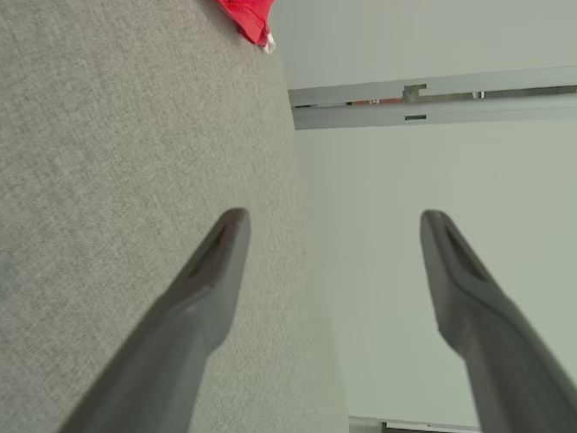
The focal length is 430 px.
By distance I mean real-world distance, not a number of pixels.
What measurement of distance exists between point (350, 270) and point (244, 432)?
655 mm

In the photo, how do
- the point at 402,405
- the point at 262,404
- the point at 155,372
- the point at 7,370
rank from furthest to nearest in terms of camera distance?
1. the point at 402,405
2. the point at 262,404
3. the point at 7,370
4. the point at 155,372

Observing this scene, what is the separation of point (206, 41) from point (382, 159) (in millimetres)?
561

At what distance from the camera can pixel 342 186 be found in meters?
0.794

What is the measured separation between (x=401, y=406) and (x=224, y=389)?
104.0cm

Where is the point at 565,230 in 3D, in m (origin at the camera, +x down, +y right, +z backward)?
(0.026, 0.503, -0.723)

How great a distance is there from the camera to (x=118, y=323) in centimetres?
17.2

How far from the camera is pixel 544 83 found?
59.8 cm

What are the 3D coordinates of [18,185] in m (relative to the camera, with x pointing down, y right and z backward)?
(-0.010, -0.082, -0.132)

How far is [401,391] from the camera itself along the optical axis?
109.6 cm

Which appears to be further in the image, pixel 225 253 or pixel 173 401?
pixel 225 253

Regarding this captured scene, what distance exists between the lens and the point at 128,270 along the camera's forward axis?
0.175m

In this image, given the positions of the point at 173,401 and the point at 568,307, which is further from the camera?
the point at 568,307

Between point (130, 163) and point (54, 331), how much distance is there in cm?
6.8

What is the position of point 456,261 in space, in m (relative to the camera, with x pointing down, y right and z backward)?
(0.009, 0.035, -0.084)

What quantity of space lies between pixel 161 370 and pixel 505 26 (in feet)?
2.210

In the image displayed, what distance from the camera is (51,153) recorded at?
142 mm

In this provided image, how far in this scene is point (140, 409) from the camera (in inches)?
2.48

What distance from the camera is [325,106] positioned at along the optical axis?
2.351 ft

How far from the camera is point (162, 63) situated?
192 millimetres

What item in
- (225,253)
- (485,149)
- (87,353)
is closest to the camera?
(225,253)

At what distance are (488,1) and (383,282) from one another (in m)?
0.568

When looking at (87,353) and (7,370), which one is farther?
(87,353)
